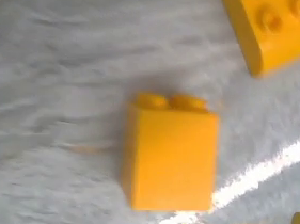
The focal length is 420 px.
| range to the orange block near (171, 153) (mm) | 158 |
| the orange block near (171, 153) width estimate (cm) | 3.6 |
